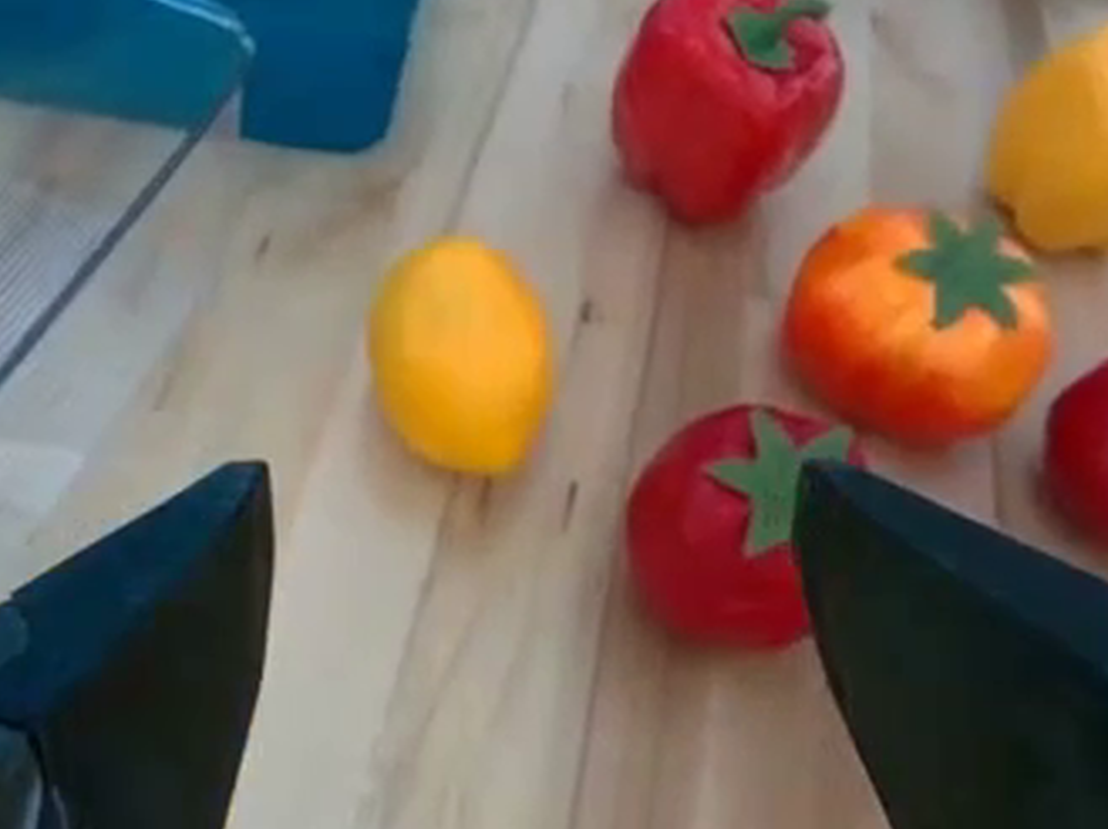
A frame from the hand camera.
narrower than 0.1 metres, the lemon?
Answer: yes
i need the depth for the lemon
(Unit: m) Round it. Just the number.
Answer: 0.32
